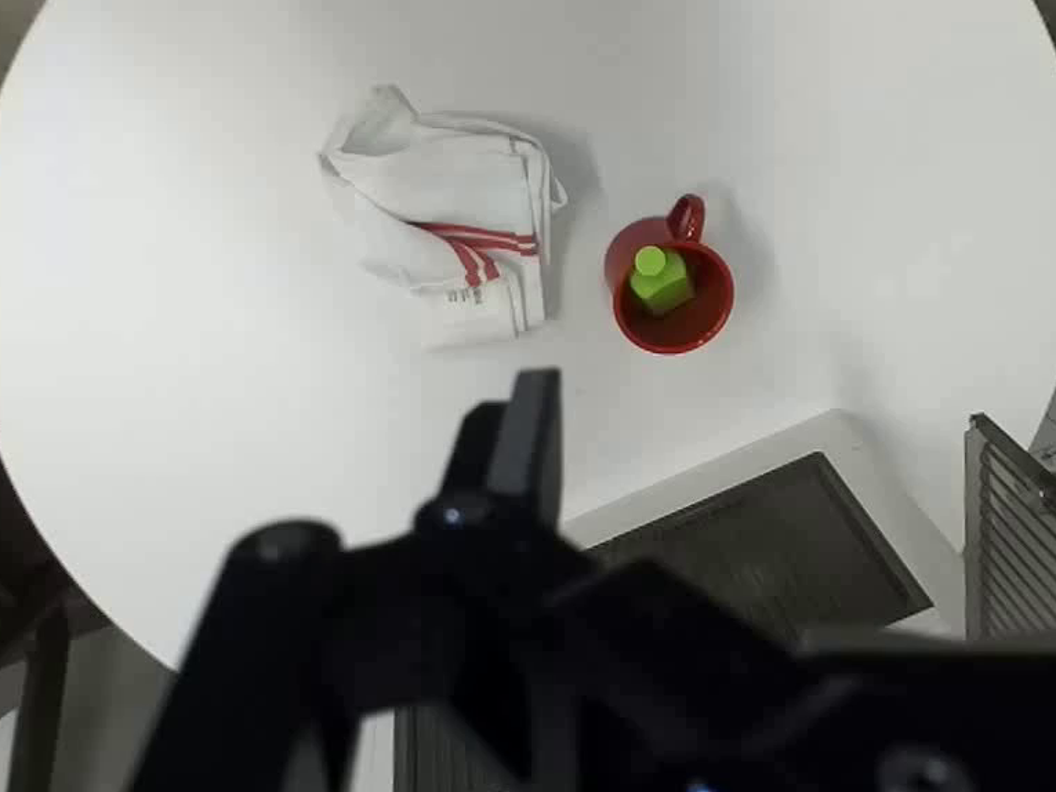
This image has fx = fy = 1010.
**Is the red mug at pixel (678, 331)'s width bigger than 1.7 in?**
Yes

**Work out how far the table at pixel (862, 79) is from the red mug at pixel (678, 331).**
9.6 in

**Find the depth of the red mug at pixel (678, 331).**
32.5 in

